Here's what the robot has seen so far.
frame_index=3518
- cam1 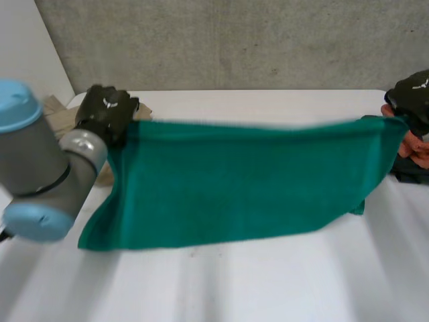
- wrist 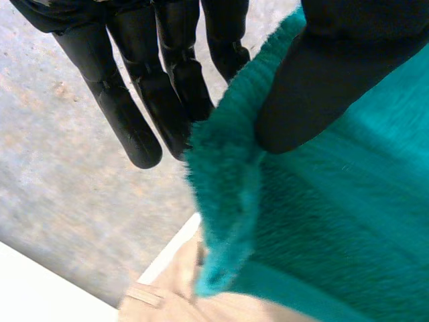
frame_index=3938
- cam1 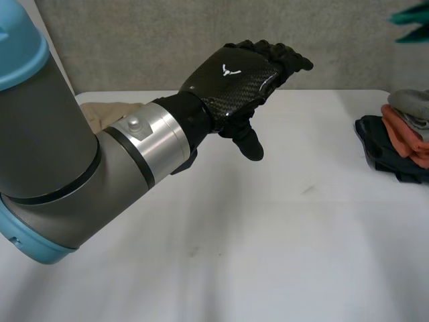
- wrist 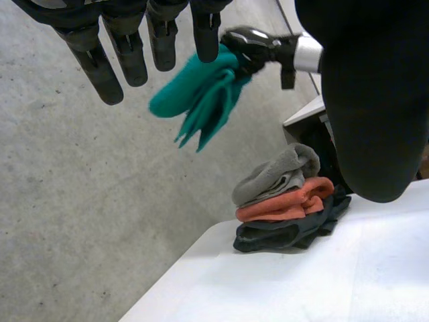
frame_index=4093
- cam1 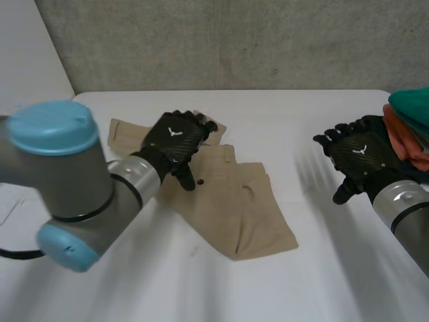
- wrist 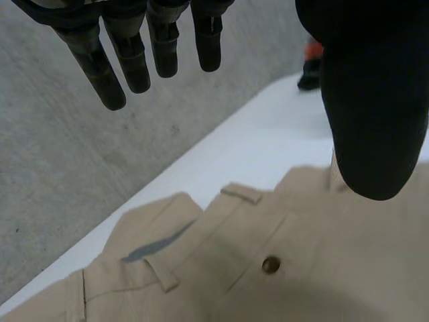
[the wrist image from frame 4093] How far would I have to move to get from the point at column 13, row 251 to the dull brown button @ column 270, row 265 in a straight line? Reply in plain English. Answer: ~54.1 centimetres
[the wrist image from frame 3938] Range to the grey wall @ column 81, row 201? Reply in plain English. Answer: Looks like 67.0 centimetres.
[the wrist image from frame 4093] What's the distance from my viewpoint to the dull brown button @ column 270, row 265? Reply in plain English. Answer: About 25.1 centimetres from the camera.
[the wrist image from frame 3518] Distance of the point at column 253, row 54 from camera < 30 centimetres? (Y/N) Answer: N.
